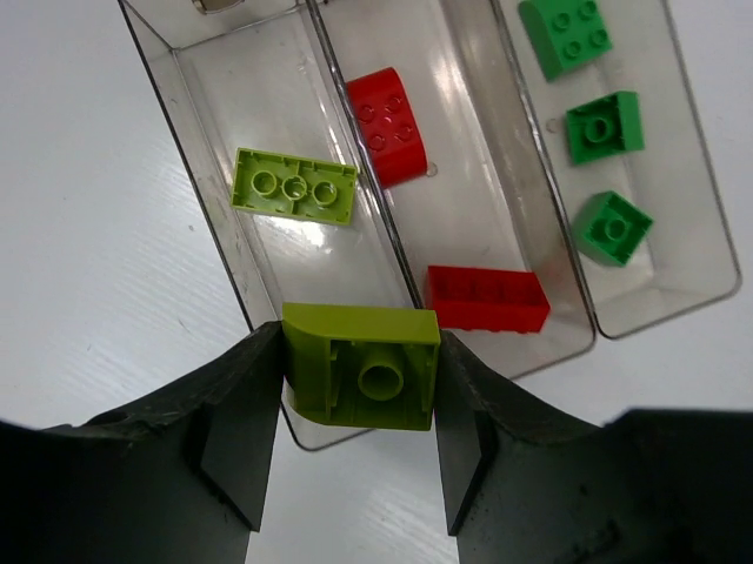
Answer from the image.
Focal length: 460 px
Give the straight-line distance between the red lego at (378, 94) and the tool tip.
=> 15.7 cm
